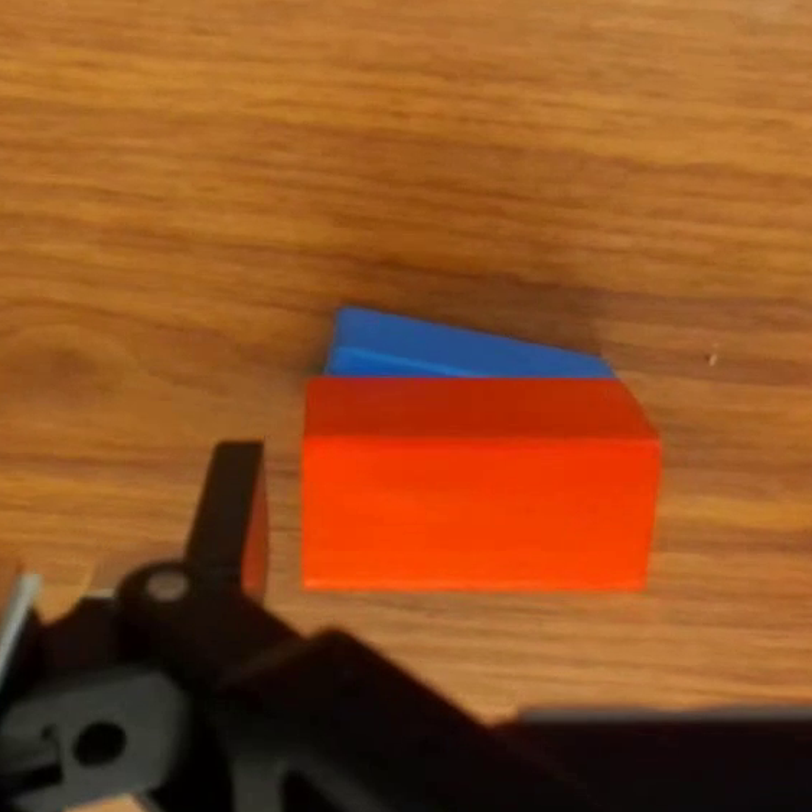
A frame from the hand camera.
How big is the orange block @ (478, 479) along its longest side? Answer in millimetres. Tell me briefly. About 61 millimetres.
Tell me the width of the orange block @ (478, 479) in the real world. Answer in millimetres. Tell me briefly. Around 39 millimetres, I'd say.
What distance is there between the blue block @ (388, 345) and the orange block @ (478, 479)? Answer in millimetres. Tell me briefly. roughly 45 millimetres
